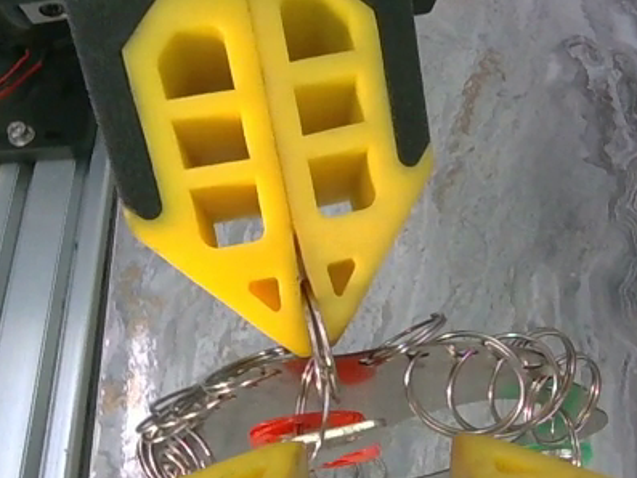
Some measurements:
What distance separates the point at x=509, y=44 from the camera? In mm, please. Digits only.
380
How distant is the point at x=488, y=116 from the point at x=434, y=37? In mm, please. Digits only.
70
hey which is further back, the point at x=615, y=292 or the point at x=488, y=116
point at x=488, y=116
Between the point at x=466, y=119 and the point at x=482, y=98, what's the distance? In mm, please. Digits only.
19
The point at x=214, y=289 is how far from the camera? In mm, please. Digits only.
104
